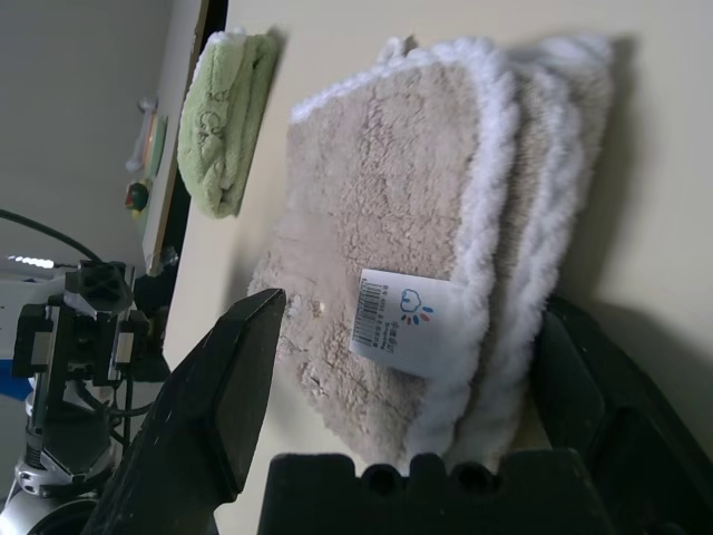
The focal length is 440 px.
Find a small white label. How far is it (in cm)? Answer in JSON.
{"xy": [407, 324], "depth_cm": 12.0}
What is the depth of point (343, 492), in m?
0.062
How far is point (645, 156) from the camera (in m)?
0.101
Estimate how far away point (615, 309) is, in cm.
10.2
